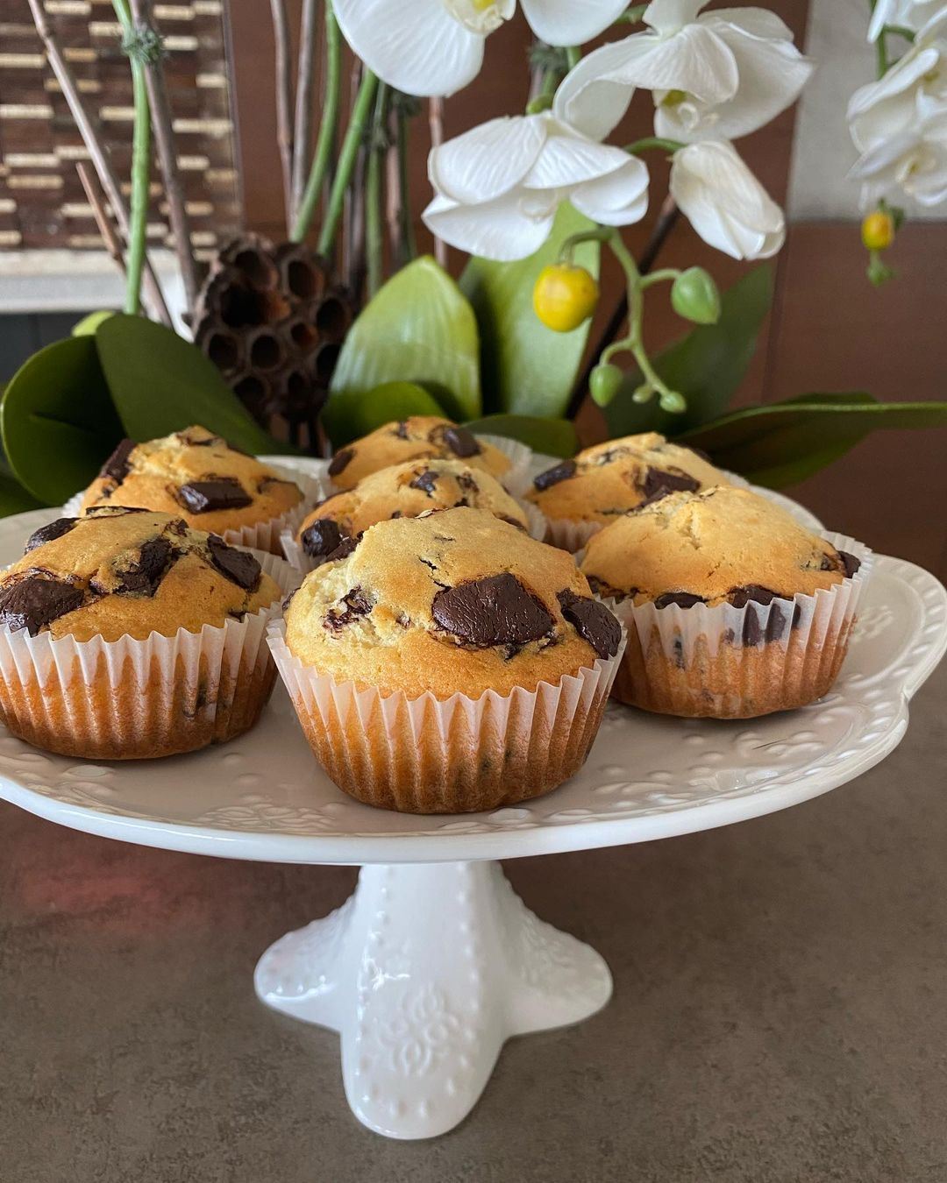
How long is the muffin top @ column 447, row 609? Roughly is fine. 72 mm
How wide does the chocolate chip muffin @ column 449, row 664 measure? Roughly is fine. 73 mm
What depth would a depth sensor at the camera report for the dark chocolate chunk @ column 493, row 612? Roughly is fine. 322 mm
How big is the dark chocolate chunk @ column 493, row 612 along its longest side? Roughly is fine. 26 mm
Depth estimate for the muffin top @ column 447, row 609, please. Roughly is fine. 323 mm
Is the cake stand pedestal base more than 200 mm in width? (Y/N) N
